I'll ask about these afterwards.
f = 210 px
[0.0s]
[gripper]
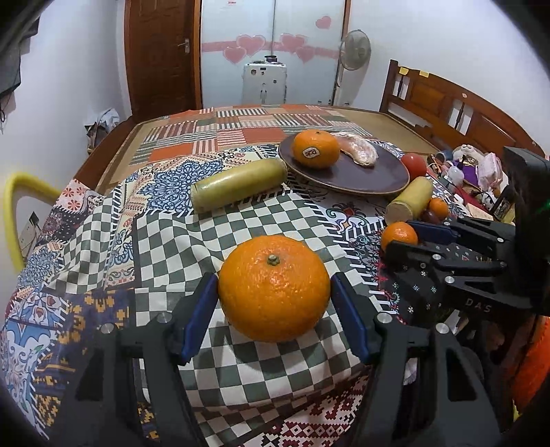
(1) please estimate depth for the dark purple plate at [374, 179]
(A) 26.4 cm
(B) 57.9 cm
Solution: (A) 26.4 cm
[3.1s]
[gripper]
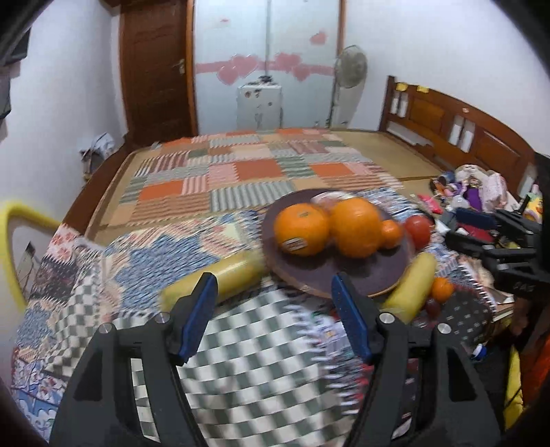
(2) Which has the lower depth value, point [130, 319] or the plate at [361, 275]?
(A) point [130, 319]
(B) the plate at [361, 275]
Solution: (A) point [130, 319]
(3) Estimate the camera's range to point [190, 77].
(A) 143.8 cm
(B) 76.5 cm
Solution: (A) 143.8 cm
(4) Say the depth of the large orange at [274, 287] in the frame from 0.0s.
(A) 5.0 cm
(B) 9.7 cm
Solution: (B) 9.7 cm
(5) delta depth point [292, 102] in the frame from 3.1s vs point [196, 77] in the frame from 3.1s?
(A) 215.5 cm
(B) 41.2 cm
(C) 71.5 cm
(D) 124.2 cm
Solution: (B) 41.2 cm
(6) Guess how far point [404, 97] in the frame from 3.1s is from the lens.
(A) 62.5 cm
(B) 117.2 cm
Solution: (B) 117.2 cm
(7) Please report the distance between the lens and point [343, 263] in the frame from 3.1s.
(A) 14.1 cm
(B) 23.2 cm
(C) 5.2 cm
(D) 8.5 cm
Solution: (B) 23.2 cm
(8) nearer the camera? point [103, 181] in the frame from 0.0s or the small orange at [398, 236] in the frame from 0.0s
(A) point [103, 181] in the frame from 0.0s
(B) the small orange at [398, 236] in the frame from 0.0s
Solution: (B) the small orange at [398, 236] in the frame from 0.0s
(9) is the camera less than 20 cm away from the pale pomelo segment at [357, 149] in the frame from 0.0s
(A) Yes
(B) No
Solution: (B) No
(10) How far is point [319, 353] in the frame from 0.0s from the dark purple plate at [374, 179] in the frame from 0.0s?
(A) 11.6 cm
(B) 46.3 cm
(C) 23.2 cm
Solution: (C) 23.2 cm
